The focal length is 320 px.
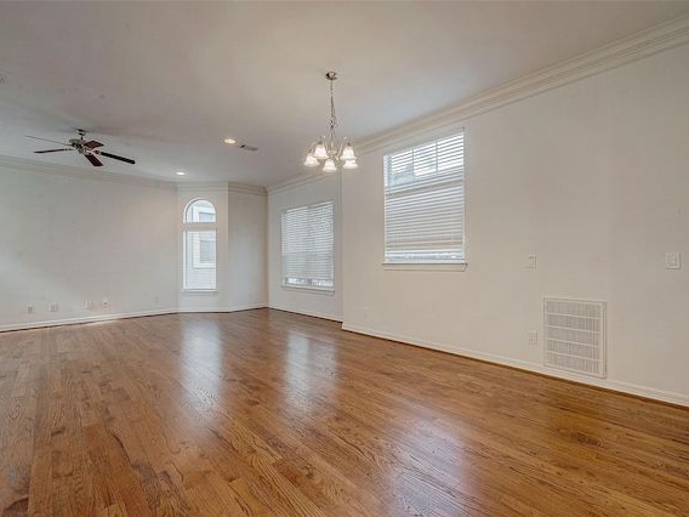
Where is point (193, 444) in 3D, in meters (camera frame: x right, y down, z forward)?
(-0.95, 1.17, 1.95)

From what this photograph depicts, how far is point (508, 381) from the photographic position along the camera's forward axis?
119 inches

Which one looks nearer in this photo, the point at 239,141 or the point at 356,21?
the point at 356,21

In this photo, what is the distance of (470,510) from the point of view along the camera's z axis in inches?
57.9

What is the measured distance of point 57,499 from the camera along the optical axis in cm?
149

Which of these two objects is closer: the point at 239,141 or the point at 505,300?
the point at 505,300

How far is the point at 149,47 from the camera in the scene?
2589mm

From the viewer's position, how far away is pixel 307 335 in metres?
4.86

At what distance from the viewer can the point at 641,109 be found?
2.69 meters

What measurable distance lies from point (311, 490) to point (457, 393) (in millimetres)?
1633

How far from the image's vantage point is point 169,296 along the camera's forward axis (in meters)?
7.05

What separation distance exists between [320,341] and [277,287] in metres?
3.32

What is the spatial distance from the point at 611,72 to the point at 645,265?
5.51 feet

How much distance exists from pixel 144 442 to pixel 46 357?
3.00 m

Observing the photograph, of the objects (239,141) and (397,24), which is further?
(239,141)

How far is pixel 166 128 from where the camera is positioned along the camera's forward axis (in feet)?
13.6

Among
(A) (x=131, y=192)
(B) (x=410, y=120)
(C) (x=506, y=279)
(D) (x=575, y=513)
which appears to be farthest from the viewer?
(A) (x=131, y=192)

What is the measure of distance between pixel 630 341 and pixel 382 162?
11.0 feet

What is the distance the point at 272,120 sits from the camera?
4028 millimetres

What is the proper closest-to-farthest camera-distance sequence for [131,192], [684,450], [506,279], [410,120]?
[684,450] < [506,279] < [410,120] < [131,192]

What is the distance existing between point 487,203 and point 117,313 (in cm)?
706

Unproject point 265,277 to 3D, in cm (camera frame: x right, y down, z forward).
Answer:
(-199, 47, 781)

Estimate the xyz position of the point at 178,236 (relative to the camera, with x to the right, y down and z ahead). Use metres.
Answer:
(-3.81, -0.51, 7.15)
